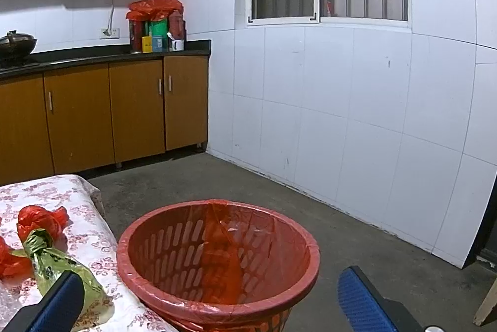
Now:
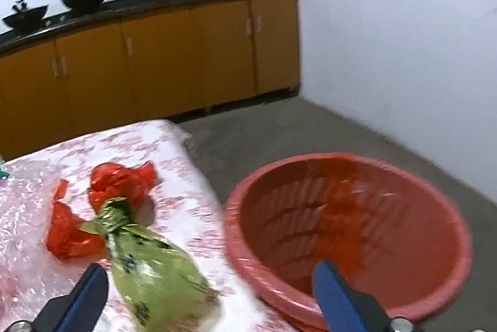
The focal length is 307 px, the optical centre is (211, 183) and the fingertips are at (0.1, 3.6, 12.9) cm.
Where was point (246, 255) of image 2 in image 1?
[131, 271]
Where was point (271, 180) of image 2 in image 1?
[158, 222]
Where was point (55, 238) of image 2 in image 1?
out of view
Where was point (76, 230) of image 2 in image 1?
[8, 255]
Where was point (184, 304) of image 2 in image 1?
[88, 304]
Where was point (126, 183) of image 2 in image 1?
[45, 221]
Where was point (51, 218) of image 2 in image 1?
out of view
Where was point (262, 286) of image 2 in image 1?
[141, 291]
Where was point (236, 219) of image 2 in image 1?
[126, 249]
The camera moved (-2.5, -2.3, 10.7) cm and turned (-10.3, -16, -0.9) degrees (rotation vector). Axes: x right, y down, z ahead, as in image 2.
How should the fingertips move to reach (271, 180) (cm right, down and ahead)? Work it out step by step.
In image 1: (158, 222)
Lens distortion: too large to triangulate
Depth: about 38.5 cm
Right of the camera = (x - centre x) * depth / focal length = (271 - 211) * 38.5 / 307 = 7.5 cm
Down from the camera = (y - centre y) * depth / focal length = (180 - 183) * 38.5 / 307 = -0.4 cm
From the fingertips = (right, down, depth) - fingertips = (7.5, -0.4, 38.5) - (0.1, 3.6, 12.9) = (7.4, -4.0, 25.6) cm
If I closed now, would that point be between the fingertips? no
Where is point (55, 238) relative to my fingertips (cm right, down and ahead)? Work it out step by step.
In image 1: out of view, so can't triangulate
Depth: about 26.5 cm
Right of the camera: about -15.1 cm
Down from the camera: about 5.3 cm
From the fingertips = (right, down, depth) - fingertips = (-15.1, 5.3, 26.5) - (0.1, 3.6, 12.9) = (-15.2, 1.7, 13.6) cm
If I closed now, would that point be between the fingertips? no
